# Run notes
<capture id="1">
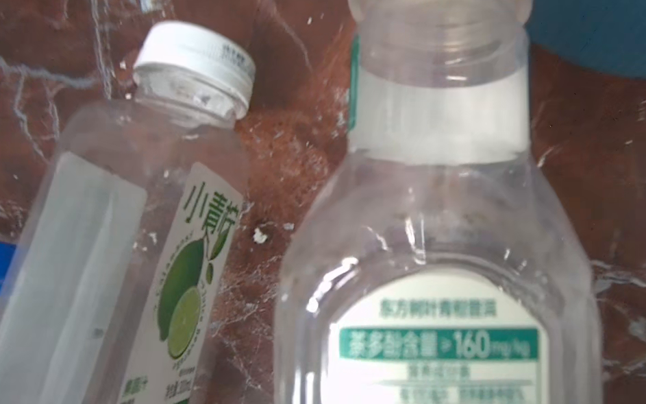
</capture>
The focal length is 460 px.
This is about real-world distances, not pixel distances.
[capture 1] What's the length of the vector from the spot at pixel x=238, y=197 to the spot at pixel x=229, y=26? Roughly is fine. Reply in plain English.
I get 3 in.
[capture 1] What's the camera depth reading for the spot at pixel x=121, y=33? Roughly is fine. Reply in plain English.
Somewhere near 10 in.
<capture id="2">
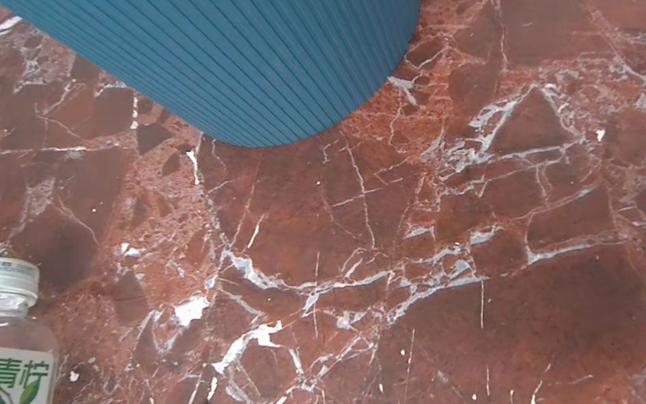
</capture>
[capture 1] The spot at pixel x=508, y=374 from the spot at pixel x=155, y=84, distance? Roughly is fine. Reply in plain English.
About 6 in.
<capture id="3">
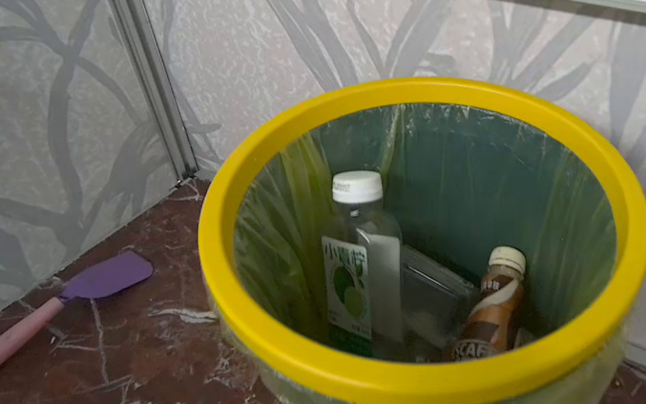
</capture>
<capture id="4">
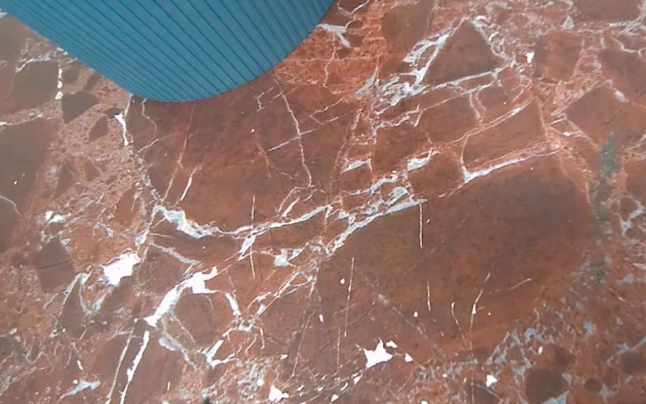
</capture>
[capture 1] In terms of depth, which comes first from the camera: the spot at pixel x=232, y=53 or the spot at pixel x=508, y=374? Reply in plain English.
The spot at pixel x=508, y=374 is nearer the lens.
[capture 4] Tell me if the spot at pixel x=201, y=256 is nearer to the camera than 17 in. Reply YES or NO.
YES
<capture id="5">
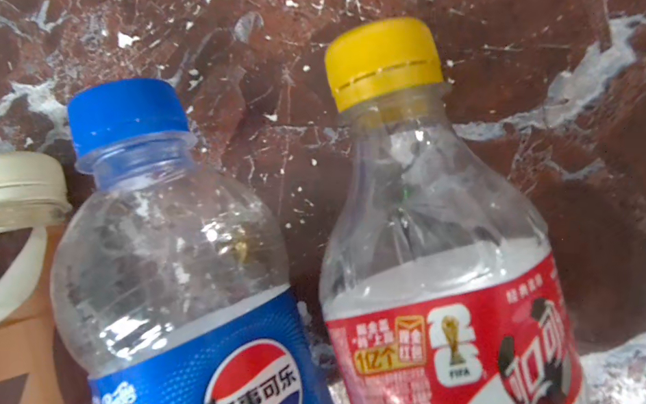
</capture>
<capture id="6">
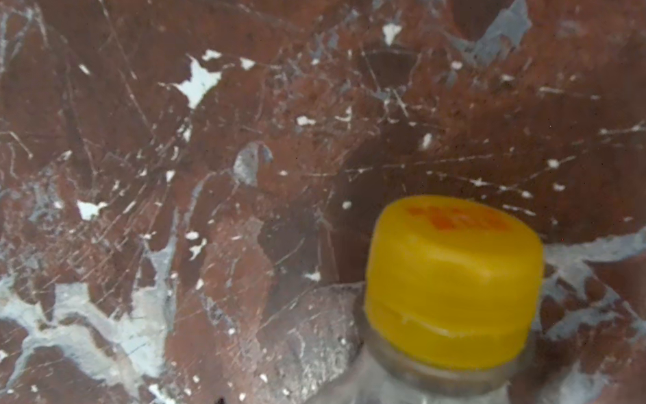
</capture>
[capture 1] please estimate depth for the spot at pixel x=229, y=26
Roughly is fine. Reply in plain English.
About 9 in.
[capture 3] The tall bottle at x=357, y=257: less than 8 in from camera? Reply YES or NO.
NO
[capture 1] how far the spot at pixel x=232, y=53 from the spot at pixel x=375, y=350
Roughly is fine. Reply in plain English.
approx 6 in
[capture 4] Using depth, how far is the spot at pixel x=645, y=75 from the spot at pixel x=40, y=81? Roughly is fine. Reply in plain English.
Roughly 16 in in a straight line.
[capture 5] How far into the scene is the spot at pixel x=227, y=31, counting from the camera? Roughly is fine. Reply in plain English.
Looks like 7 in.
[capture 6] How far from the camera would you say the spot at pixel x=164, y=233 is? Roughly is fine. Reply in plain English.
That's 6 in.
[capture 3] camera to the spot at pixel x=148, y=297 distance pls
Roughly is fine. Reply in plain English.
The camera is 27 in from the spot at pixel x=148, y=297.
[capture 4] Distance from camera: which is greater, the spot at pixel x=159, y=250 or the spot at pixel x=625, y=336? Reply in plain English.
The spot at pixel x=159, y=250, by depth.
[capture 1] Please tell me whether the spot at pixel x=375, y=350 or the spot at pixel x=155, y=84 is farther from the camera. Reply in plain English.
The spot at pixel x=155, y=84 is further away.
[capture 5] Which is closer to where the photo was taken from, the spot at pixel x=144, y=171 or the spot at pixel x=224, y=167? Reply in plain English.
I'd say the spot at pixel x=144, y=171.
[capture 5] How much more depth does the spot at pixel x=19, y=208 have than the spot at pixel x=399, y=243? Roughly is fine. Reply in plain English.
3 in behind.
